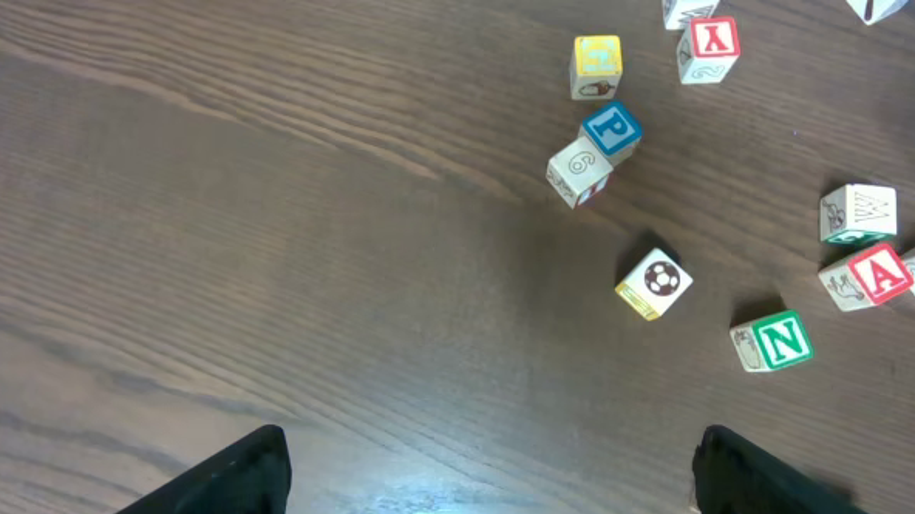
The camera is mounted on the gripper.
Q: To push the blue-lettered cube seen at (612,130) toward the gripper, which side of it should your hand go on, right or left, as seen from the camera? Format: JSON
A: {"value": "right"}
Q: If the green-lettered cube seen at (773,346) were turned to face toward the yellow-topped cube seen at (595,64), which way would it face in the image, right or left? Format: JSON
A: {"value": "left"}
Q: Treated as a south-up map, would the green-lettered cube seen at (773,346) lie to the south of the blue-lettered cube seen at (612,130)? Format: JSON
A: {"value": "no"}
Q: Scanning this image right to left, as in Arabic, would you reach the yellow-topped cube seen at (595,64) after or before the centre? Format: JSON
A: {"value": "before"}
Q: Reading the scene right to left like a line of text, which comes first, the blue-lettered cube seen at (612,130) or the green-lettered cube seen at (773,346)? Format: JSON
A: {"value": "the green-lettered cube"}
